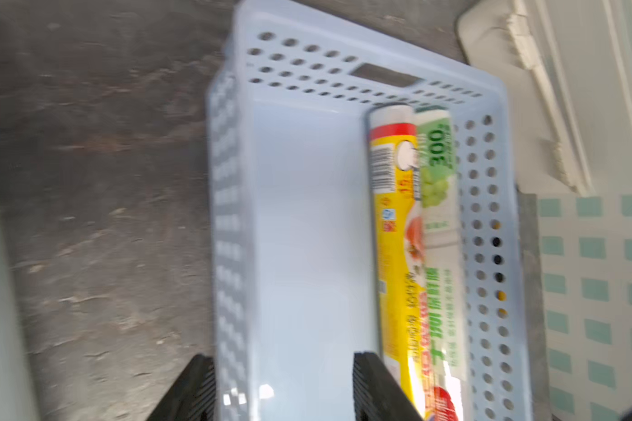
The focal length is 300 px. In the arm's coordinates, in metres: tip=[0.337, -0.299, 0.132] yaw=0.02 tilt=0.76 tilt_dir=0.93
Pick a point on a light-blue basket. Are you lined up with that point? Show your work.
Light-blue basket: at (289, 104)
Spot straight below the gripper: (185, 304)
Error right in the image ≈ 0.075 m
Error up in the image ≈ 0.141 m
Image right, in the arm's axes = (cos(yaw), sin(yaw)) = (cos(0.02), sin(0.02)) = (1.000, 0.020)
Image up, in the arm's axes = (-sin(yaw), cos(yaw)) = (-0.020, 1.000)
Move = error right × image right + error up × image up = 0.075 × (1.000, 0.020) + 0.141 × (-0.020, 1.000) = (0.072, 0.142) m
New position = tip + move = (0.337, -0.299) + (0.072, 0.142) = (0.409, -0.157) m
Distance to move = √(0.072² + 0.142²) = 0.159 m
Lined up (within 0.02 m)? 0.159 ≥ 0.02, so no
